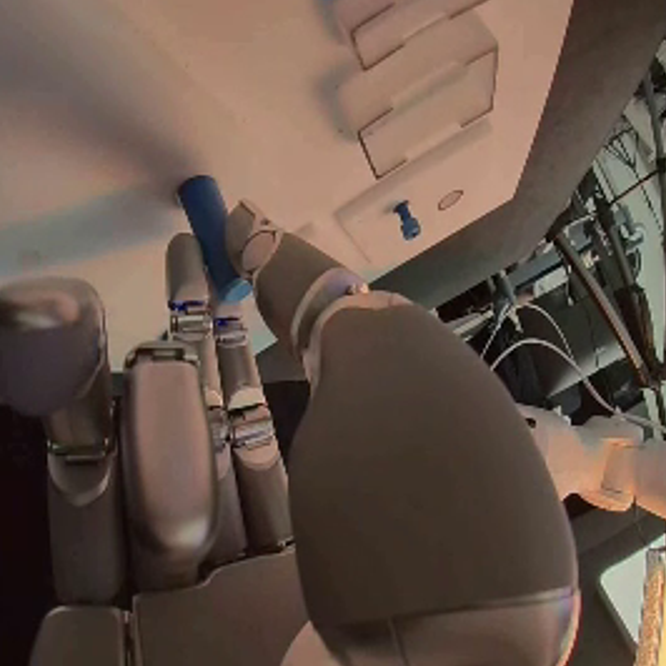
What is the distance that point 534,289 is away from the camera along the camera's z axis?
4.497 feet

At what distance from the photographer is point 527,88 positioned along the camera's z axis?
17.2cm

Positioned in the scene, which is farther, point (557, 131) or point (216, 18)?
point (557, 131)

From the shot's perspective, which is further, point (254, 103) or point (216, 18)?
point (254, 103)

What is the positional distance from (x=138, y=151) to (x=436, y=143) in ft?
0.535

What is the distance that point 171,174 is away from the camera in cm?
12.5

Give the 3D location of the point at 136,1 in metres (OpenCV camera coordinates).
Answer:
(-0.052, -0.074, 0.065)

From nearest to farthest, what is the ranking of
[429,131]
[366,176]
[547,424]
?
1. [429,131]
2. [366,176]
3. [547,424]

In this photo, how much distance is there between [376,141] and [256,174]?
5.7 cm

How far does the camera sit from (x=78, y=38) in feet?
0.207

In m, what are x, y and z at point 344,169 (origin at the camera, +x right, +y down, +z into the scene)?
(0.007, -0.073, 0.179)

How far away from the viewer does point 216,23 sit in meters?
0.084

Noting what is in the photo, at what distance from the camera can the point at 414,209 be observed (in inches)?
9.51

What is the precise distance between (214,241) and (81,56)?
0.234ft

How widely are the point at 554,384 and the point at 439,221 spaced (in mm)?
1477

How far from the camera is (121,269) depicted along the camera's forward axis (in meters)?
0.156

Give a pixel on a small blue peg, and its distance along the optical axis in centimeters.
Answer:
(211, 234), 12.3 centimeters

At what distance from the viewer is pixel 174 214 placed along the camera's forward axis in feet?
0.476
